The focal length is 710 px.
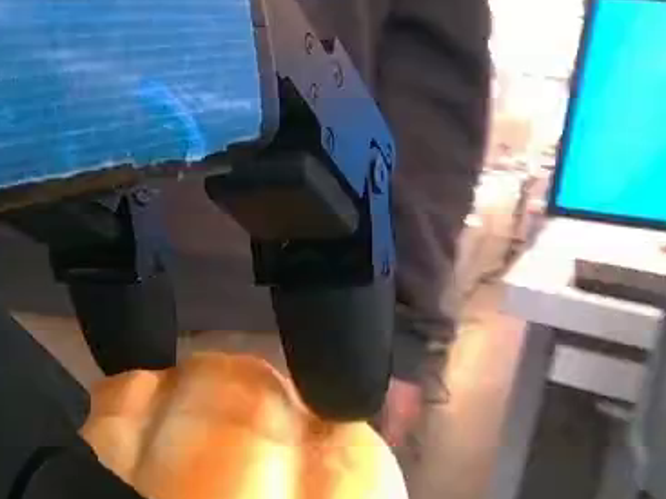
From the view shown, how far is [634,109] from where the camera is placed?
1.073 metres

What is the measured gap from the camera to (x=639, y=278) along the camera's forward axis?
109.9cm

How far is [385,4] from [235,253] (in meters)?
0.214

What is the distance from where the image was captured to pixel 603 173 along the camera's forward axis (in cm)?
108.8

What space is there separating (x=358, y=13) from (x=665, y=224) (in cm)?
74.8

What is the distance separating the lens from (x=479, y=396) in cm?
253.9

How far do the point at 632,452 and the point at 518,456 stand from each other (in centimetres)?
38.7

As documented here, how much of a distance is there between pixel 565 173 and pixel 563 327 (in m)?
0.236

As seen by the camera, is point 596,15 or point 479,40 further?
point 596,15

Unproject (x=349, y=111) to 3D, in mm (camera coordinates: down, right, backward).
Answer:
(-25, 3, -131)

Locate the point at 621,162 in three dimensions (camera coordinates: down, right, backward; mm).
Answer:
(-126, 417, -1083)

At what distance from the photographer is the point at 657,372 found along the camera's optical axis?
0.876m

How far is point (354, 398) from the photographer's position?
5.66 inches

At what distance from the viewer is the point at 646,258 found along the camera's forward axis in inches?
50.78

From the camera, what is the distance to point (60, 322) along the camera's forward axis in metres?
0.549

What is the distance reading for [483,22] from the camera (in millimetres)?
549

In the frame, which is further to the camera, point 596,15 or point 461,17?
point 596,15

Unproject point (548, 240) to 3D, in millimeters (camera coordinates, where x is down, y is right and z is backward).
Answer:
(-16, 394, -1355)

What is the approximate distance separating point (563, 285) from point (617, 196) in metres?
0.159

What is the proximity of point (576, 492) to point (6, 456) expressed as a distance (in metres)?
1.312
